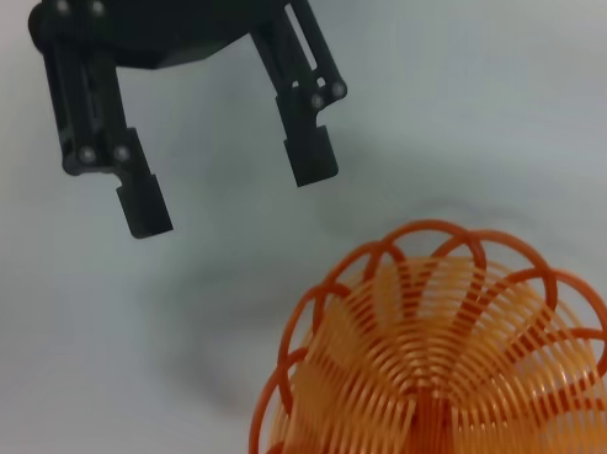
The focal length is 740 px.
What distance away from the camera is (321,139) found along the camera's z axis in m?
0.23

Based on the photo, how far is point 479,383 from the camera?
263 millimetres

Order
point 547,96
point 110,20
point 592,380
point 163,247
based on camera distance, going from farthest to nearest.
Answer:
1. point 547,96
2. point 163,247
3. point 592,380
4. point 110,20

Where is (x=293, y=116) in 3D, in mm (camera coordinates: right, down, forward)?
(-3, -34, 231)

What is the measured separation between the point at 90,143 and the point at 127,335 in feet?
0.33

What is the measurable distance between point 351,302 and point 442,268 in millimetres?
35

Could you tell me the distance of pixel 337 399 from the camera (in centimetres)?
25.0

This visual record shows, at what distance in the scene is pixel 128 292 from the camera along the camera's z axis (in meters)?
0.28

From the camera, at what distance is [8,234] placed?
28.7cm

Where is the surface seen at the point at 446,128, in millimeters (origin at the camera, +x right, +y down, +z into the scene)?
(63, -43, 330)

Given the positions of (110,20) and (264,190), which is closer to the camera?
(110,20)

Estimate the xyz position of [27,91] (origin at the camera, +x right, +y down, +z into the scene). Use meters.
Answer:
(-0.117, -0.058, 0.320)

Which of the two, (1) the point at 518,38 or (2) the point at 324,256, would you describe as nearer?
(2) the point at 324,256

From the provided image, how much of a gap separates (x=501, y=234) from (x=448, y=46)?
133 mm

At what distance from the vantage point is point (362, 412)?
10.01 inches

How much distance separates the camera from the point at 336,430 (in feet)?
0.81

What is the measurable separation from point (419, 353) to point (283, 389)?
0.196ft

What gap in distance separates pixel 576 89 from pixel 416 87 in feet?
0.24

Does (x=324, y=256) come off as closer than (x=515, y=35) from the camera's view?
Yes

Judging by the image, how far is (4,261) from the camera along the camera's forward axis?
0.923 ft

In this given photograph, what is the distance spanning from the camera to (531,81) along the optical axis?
0.35m

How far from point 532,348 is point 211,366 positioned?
113mm

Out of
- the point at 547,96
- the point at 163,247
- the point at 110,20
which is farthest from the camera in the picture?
the point at 547,96
